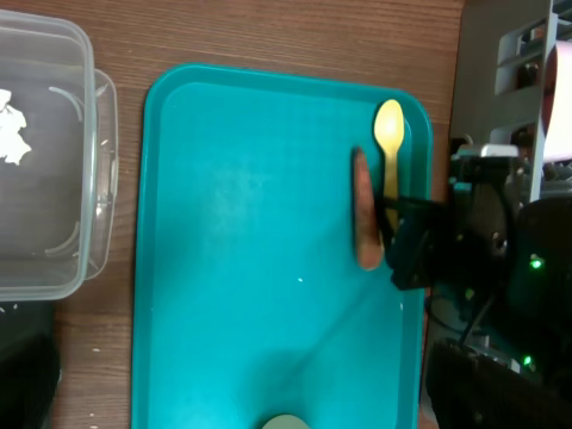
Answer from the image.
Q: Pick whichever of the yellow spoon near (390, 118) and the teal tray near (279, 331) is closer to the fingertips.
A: The teal tray.
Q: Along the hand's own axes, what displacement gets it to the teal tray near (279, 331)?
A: Right by 36 mm, down by 210 mm, forward by 233 mm.
